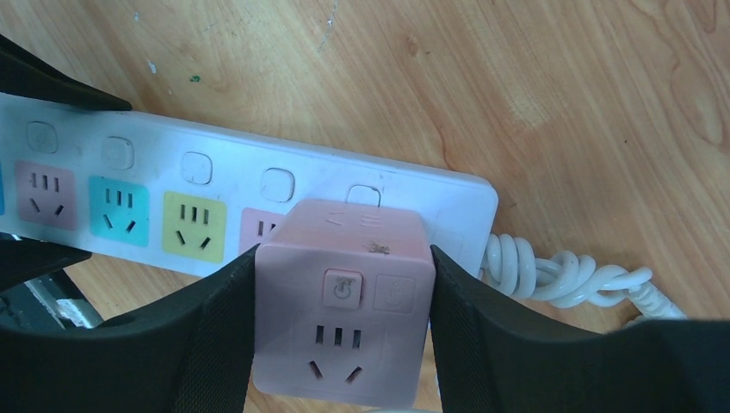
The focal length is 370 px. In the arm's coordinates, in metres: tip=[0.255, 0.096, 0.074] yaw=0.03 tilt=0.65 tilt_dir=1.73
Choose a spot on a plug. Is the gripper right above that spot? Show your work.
Plug: at (345, 271)
Where the gripper would land: (346, 253)
Gap right in the image ~ 0.004 m
Gap up in the image ~ 0.005 m, ignoring height (the point only appears below the landing spot because of the viewpoint)
Image right, in the arm's axes = (cos(yaw), sin(yaw)) = (cos(0.03), sin(0.03)) = (1.000, 0.030)
Image up, in the arm's axes = (-sin(yaw), cos(yaw)) = (-0.030, 1.000)
Move = gap right * image right + gap up * image up = 0.004 * (1.000, 0.030) + 0.005 * (-0.030, 1.000) = (0.004, 0.005) m
Target = tip + move = (0.255, 0.096) + (0.004, 0.005) = (0.259, 0.101) m
Length of the move = sqrt(0.004**2 + 0.005**2) = 0.006 m
Lined up (within 0.02 m)? 0.006 < 0.02, so yes
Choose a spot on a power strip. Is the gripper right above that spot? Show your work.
Power strip: at (145, 188)
Where the gripper would land: (346, 253)
Gap right in the image ~ -0.107 m
Gap up in the image ~ 0.018 m
Image right, in the arm's axes = (cos(yaw), sin(yaw)) = (cos(0.03), sin(0.03)) = (1.000, 0.030)
Image up, in the arm's axes = (-sin(yaw), cos(yaw)) = (-0.030, 1.000)
Move = gap right * image right + gap up * image up = -0.107 * (1.000, 0.030) + 0.018 * (-0.030, 1.000) = (-0.108, 0.015) m
Target = tip + move = (0.255, 0.096) + (-0.108, 0.015) = (0.147, 0.111) m
Length of the move = sqrt((-0.108)**2 + 0.015**2) = 0.109 m
Lined up (within 0.02 m)? 0.109 >= 0.02, so no
